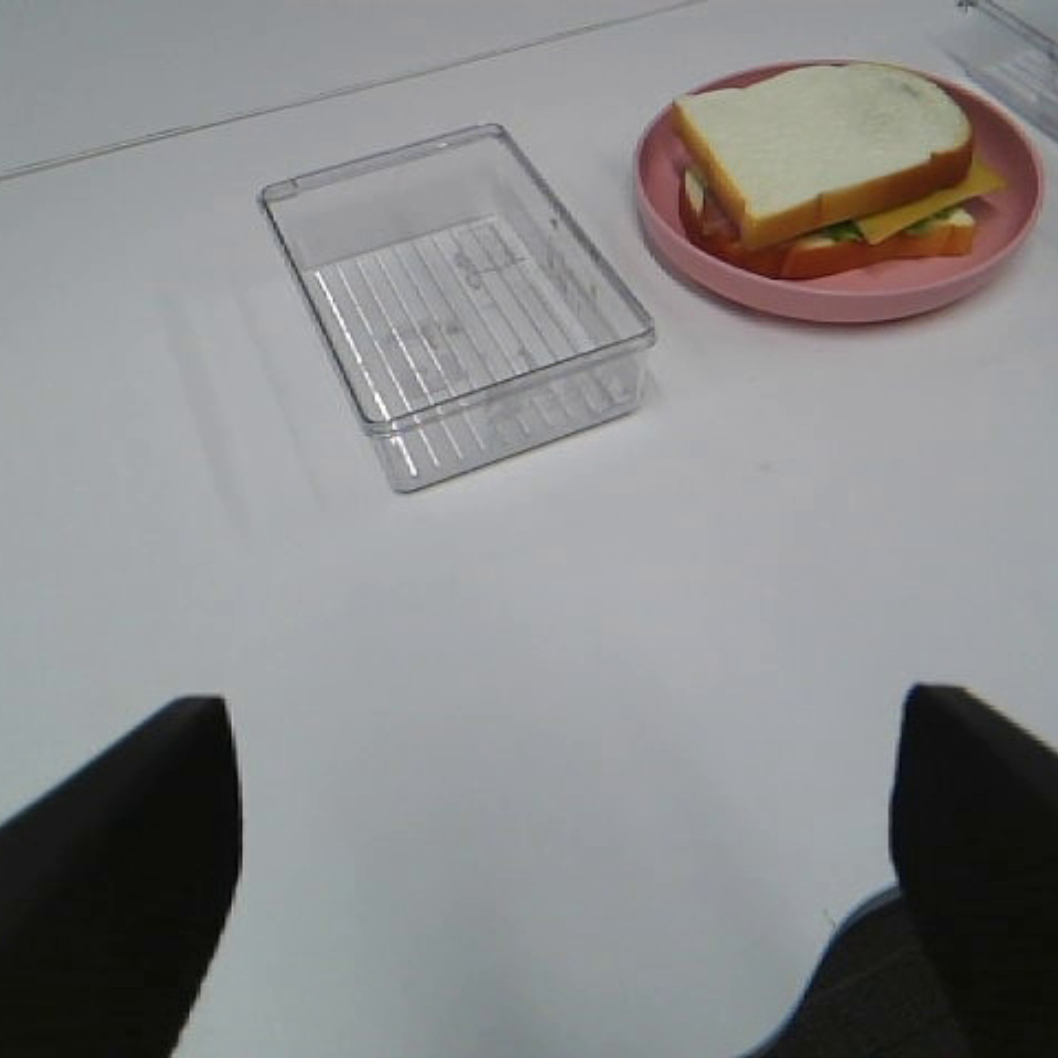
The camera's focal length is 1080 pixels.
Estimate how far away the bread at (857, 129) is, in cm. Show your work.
Physical size: about 13.5 cm
Opposite edges: (703, 178), (950, 101)
Apparent size = sqrt((950 - 703)^2 + (178 - 101)^2) = 259 px
Distance = focal length * physical size / apparent size = 1080 * 13.5 / 259 = 56.3 cm
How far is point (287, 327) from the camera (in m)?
0.551
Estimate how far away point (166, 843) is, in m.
0.100
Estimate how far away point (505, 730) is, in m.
0.397
